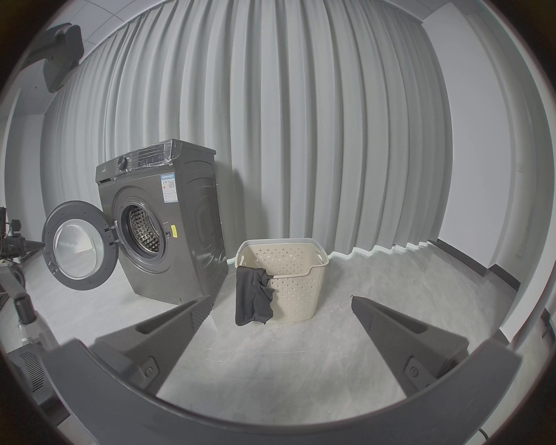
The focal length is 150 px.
Assess if pixel [313, 325] is at a larger distance from the camera than pixel [228, 198]. (Y/N) N
Tell me the distance between the camera and pixel [336, 333]. Roughly is fine. about 0.59 m
which is nearer, pixel [239, 142] or pixel [308, 315] pixel [308, 315]
